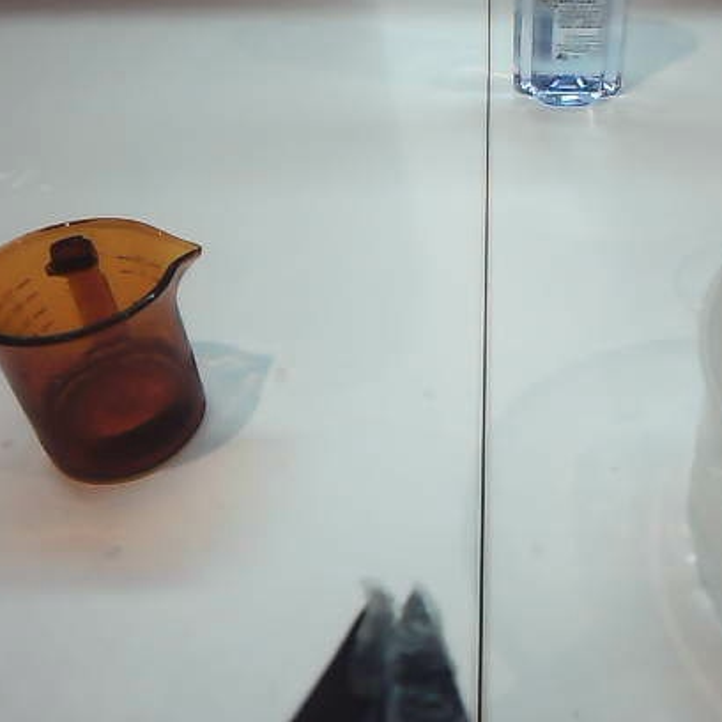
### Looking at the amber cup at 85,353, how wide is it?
6.6 centimetres.

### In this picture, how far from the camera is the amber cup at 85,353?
21.5 centimetres.

